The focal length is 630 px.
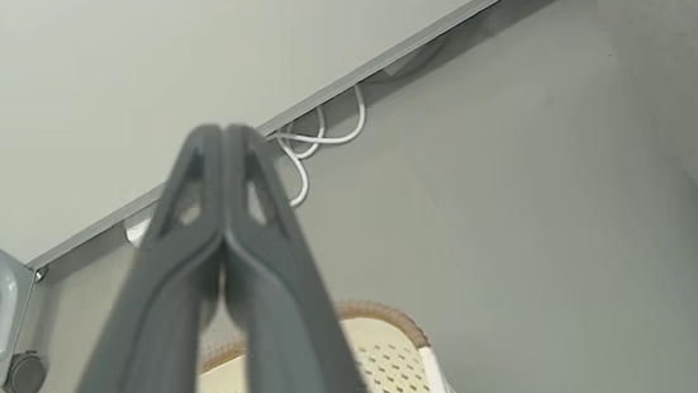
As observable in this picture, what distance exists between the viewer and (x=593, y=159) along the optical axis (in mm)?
664

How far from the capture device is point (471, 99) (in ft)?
2.583

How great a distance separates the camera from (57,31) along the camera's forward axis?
67.1 centimetres

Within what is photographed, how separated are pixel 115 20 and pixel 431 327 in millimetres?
481

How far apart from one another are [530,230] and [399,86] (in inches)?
11.60

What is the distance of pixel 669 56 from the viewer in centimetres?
35.6

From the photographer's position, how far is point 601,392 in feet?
1.790

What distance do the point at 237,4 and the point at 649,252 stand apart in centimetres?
47.8

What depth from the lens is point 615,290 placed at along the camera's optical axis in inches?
23.03

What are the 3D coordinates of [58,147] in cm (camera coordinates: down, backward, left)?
(-6.3, -79.5, 39.7)

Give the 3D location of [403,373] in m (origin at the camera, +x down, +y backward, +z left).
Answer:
(0.140, -0.536, -0.040)

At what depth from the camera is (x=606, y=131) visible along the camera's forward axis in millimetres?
674

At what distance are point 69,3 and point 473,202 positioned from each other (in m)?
0.505

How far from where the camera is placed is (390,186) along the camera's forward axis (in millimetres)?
774

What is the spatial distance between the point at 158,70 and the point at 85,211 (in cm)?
28.4

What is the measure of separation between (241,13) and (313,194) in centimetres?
25.8

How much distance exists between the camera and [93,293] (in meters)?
0.951

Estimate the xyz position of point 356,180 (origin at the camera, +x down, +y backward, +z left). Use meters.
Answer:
(-0.021, -0.806, -0.007)
